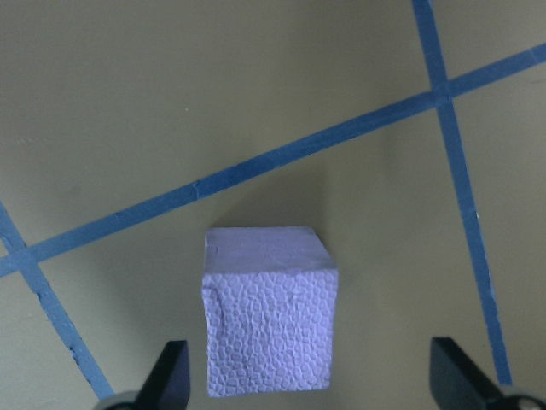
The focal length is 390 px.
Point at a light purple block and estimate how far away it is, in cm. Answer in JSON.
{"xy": [269, 312], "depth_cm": 16.3}
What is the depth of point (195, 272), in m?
0.22
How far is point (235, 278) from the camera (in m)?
0.16
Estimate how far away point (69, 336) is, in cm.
22.2
